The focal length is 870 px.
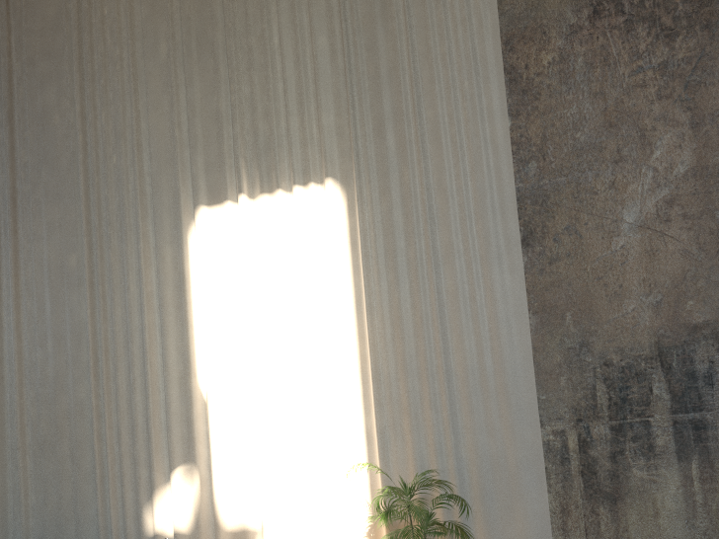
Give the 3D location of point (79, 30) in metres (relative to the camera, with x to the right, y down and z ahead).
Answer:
(-3.40, -2.87, 11.02)

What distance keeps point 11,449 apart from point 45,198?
310 centimetres

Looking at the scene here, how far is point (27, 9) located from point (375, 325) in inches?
247

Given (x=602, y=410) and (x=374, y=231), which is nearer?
(x=602, y=410)

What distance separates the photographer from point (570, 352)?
8.25 metres

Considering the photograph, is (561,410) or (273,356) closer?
(561,410)

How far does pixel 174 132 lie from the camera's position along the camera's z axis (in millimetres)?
10187

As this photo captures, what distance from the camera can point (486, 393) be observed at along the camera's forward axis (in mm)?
8310

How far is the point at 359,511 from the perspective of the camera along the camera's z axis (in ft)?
28.0

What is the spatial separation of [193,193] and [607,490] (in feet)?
18.0

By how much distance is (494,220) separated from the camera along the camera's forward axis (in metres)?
8.59

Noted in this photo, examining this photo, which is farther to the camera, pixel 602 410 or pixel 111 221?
pixel 111 221

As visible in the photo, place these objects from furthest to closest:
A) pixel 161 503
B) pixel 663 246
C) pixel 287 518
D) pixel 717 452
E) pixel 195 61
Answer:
pixel 195 61
pixel 161 503
pixel 287 518
pixel 663 246
pixel 717 452

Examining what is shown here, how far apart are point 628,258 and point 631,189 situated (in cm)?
65

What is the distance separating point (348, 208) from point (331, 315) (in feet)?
3.69

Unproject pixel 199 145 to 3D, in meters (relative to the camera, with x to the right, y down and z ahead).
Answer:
(-1.79, -1.37, 10.04)

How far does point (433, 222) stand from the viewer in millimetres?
8849

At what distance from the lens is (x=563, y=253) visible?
8.45 m

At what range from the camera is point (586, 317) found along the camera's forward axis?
8.25 metres

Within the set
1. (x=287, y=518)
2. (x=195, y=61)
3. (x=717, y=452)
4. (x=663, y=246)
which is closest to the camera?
(x=717, y=452)

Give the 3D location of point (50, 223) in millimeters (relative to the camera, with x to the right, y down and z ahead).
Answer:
(-3749, -547, 10684)

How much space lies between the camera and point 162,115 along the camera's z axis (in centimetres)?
1034

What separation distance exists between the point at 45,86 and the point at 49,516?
5.27 metres
